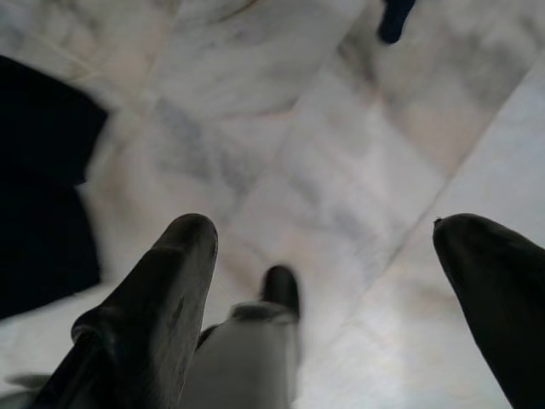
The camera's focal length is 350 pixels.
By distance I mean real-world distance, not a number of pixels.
spatial distance the point at column 392, row 228 to the point at column 273, row 164 - 24 cm
estimated 3D distance, the point at column 430, row 147 to the point at column 237, row 98 - 37 cm
the point at column 273, row 164 distance from lens - 64 cm
the point at column 261, row 264 z distance from camera - 63 cm
distance camera to the point at column 370, row 175 - 62 cm
distance from camera to the point at column 392, row 228 - 61 cm
range to the point at column 229, row 257 - 64 cm
